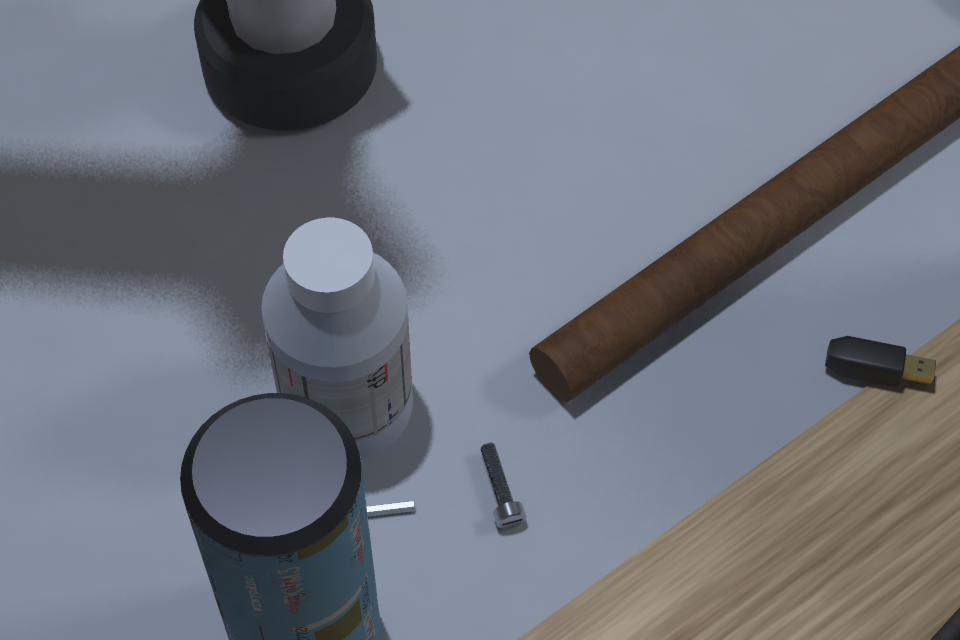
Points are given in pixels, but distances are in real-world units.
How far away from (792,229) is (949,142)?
95 mm

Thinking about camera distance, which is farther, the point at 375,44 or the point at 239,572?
the point at 375,44

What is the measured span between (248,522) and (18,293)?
0.240 meters

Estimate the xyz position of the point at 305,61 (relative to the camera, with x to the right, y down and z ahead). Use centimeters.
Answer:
(-7.1, -10.6, 71.2)

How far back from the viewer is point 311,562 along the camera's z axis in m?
0.508

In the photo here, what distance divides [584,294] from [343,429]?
20.3cm

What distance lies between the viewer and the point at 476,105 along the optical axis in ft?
2.445

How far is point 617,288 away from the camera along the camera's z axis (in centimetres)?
67.4

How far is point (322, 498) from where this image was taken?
1.644 feet

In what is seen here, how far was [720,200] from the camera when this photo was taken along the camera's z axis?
0.720 metres

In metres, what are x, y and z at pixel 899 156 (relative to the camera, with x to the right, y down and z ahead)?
(0.172, -0.067, 0.714)

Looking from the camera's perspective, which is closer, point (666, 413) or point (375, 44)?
point (666, 413)

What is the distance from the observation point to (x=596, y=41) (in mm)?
764

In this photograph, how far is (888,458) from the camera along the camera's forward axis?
657 mm

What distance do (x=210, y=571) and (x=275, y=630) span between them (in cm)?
3.1

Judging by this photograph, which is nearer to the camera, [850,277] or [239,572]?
[239,572]

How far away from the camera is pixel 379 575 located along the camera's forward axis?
2.076 ft
